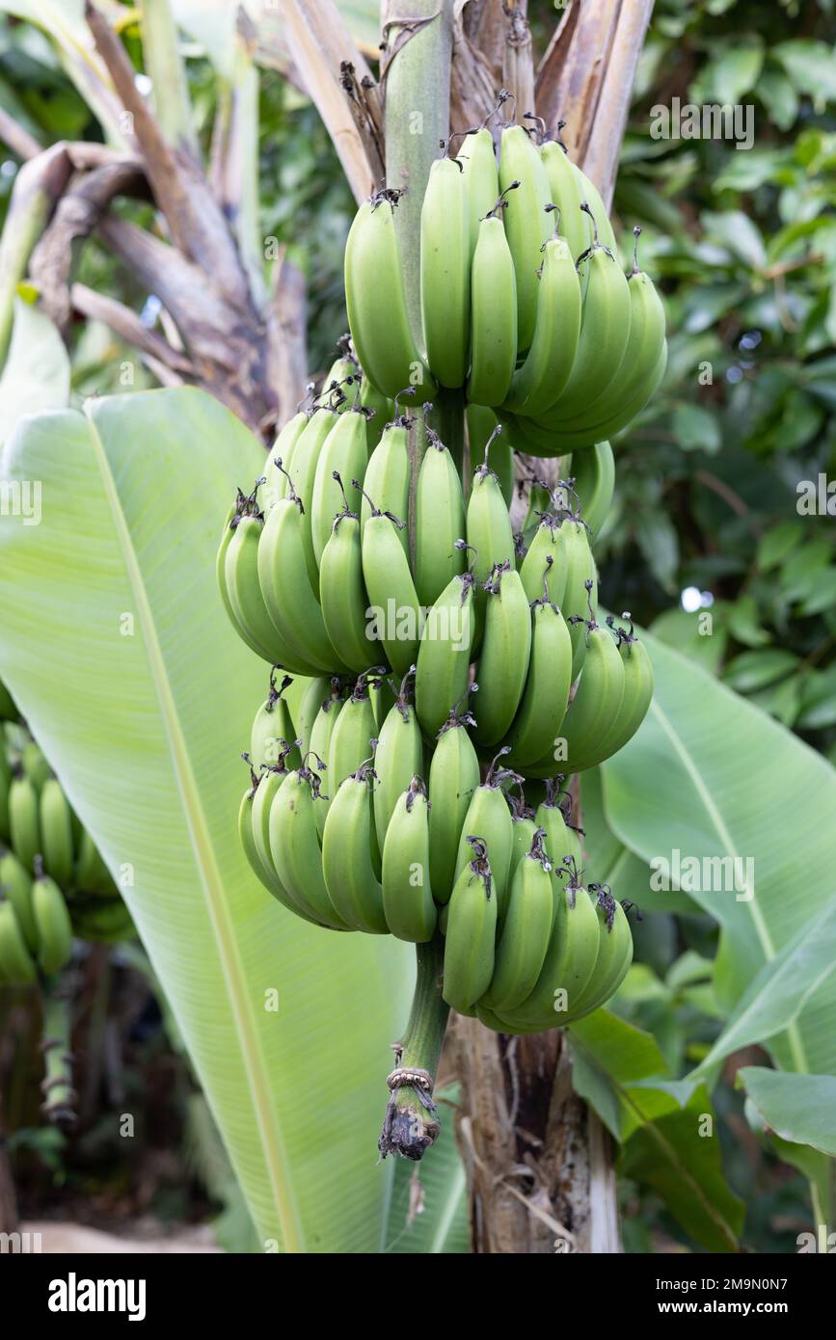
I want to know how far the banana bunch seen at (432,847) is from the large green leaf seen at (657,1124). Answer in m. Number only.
0.60
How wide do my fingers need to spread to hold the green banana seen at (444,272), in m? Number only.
0.03
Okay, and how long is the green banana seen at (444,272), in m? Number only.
0.17
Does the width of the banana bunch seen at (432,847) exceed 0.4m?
Nope
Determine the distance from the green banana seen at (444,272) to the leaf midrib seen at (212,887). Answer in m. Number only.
0.61
